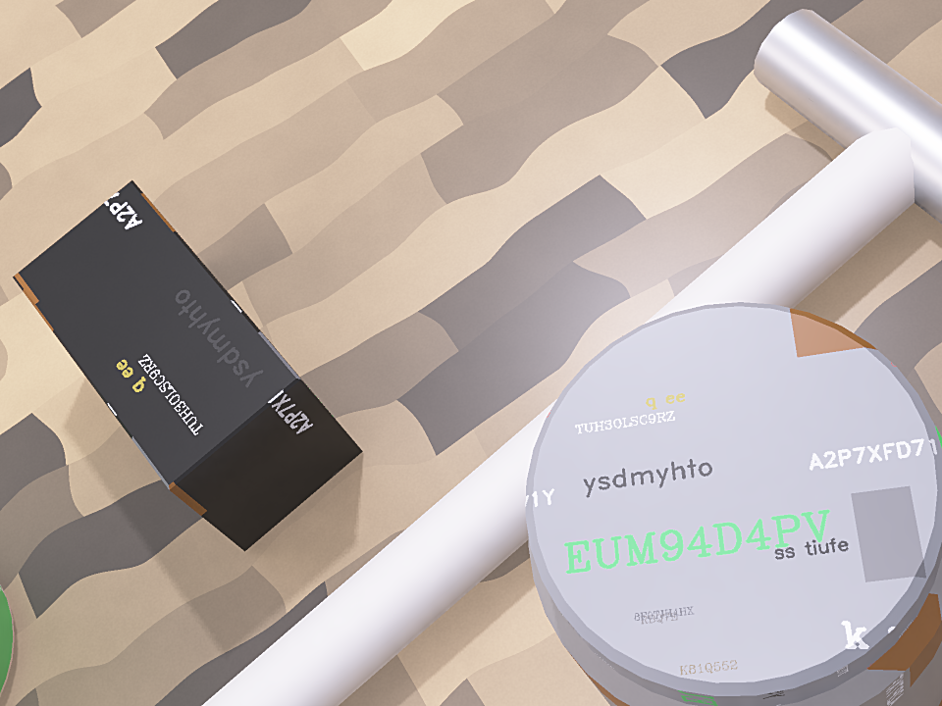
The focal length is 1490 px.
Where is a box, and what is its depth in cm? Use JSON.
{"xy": [185, 369], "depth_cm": 42.4}
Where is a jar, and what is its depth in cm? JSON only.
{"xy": [742, 517], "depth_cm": 28.4}
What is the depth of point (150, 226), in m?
0.450
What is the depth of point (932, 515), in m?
0.274
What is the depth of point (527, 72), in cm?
50.8
